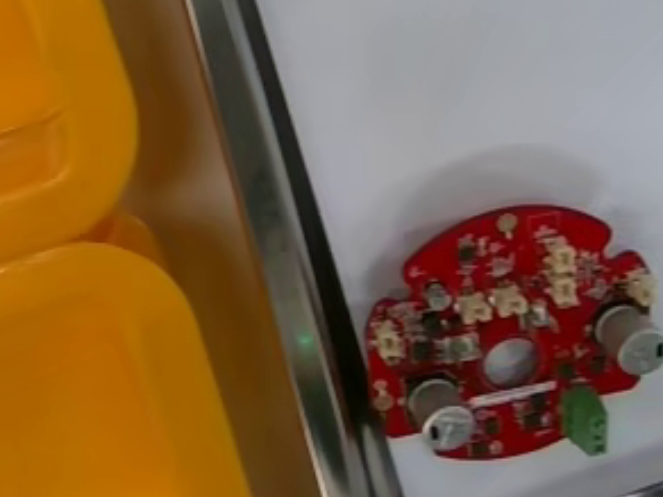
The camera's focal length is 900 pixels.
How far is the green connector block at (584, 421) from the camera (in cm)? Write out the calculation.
Physical size ≈ 2.0 cm
Endpoints: (584, 384), (584, 450)
Size in pixels = 450 - 384 = 66 px
Depth = focal length × physical size / size in pixels = 900 × 2.0 / 66 = 27.3 cm
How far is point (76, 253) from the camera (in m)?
0.202
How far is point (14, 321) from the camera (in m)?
0.204
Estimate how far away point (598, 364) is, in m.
0.281
